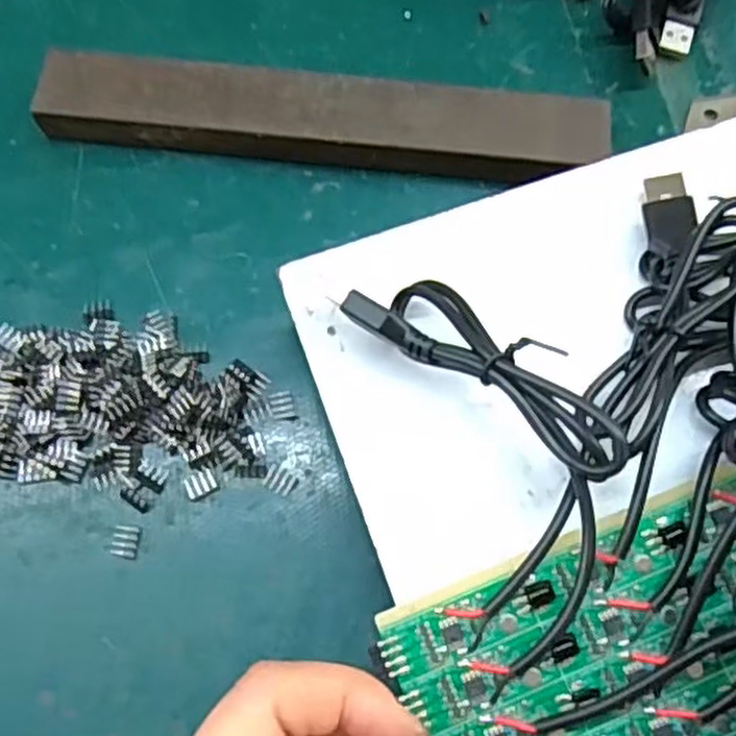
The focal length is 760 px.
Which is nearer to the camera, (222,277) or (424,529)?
(424,529)

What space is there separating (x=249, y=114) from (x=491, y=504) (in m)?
0.17

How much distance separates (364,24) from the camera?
31.0cm

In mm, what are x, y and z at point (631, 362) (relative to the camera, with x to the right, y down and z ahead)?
(70, -2, 202)

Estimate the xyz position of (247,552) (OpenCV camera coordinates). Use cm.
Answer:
(-3.8, 5.8, 23.8)

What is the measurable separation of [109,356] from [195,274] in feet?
0.14

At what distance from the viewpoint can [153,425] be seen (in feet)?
0.81

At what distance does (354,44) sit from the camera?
1.006 feet

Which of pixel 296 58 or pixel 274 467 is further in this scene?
pixel 296 58

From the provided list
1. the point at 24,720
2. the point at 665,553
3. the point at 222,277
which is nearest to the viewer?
the point at 665,553

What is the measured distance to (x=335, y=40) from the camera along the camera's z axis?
1.008 feet

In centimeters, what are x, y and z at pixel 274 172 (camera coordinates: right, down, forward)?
(-3.5, -7.4, 28.6)

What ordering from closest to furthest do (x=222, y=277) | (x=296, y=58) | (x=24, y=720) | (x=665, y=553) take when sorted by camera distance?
(x=665, y=553)
(x=24, y=720)
(x=222, y=277)
(x=296, y=58)

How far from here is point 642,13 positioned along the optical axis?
0.29 meters

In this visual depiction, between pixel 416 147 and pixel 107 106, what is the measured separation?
4.49 inches

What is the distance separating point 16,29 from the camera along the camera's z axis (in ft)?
1.02

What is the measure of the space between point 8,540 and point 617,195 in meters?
0.22

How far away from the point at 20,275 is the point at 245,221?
82mm

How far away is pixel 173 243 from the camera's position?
0.28m

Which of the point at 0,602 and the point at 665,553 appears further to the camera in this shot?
the point at 0,602

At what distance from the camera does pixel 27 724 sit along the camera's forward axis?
22.0 cm

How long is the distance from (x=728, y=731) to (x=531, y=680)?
4.9 cm

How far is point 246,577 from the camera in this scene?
0.24 metres
